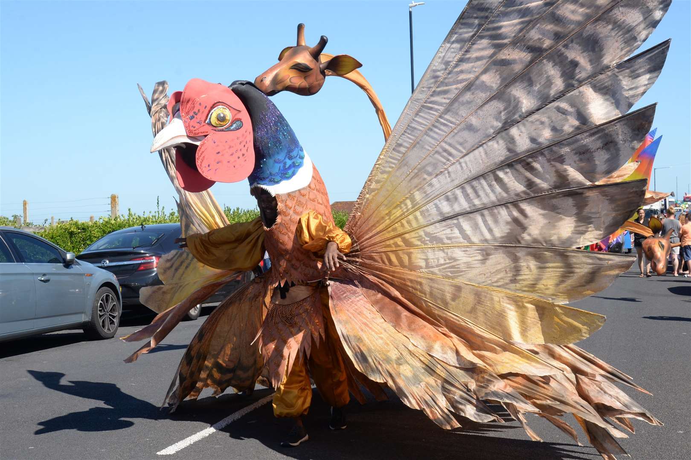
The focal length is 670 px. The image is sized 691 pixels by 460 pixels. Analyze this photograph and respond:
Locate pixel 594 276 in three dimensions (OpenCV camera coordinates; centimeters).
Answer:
(135, 25, 364)

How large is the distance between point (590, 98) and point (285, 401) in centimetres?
259

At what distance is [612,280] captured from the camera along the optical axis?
358cm

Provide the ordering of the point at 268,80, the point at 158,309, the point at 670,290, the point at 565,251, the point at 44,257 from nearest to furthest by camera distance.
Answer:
the point at 565,251
the point at 268,80
the point at 158,309
the point at 44,257
the point at 670,290

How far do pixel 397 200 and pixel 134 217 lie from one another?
46.6ft

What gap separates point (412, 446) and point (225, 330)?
158 centimetres

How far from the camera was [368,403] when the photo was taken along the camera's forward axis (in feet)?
18.4

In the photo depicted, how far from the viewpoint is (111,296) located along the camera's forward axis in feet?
31.8

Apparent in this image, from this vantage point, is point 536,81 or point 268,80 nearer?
point 536,81

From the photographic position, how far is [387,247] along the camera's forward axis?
420cm

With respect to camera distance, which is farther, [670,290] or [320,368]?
[670,290]

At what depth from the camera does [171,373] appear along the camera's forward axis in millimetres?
6895

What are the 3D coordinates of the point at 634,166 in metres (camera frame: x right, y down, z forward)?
(2.18, -0.48, 5.05)

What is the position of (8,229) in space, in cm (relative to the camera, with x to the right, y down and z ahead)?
(-407, 0, 809)

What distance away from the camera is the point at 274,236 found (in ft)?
14.3

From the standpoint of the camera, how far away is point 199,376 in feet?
16.3

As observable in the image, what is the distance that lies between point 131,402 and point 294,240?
2.43 metres

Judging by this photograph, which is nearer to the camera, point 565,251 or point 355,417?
point 565,251

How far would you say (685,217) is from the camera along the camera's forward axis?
58.3ft

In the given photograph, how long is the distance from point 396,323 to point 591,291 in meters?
1.12

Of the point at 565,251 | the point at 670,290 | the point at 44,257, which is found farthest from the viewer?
the point at 670,290

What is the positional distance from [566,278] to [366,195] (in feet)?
4.34

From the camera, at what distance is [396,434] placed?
185 inches
